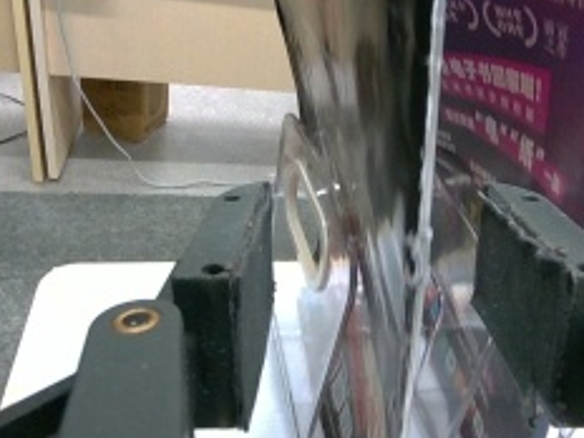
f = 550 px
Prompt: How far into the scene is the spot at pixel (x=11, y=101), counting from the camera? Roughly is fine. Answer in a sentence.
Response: Looking through the camera, the spot at pixel (x=11, y=101) is about 197 cm away.

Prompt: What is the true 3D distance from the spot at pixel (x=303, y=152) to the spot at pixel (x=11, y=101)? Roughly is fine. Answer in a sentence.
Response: The direct distance between the spot at pixel (x=303, y=152) and the spot at pixel (x=11, y=101) works out to 201 cm.

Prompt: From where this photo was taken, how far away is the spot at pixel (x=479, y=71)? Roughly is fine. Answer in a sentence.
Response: The z-distance from the camera to the spot at pixel (x=479, y=71) is 21 cm.

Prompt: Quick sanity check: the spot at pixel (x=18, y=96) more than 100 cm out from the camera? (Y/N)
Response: Y

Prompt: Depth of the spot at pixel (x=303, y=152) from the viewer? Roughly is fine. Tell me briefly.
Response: The depth of the spot at pixel (x=303, y=152) is 27 cm.

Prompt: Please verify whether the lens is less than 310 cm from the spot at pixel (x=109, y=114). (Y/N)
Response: Y

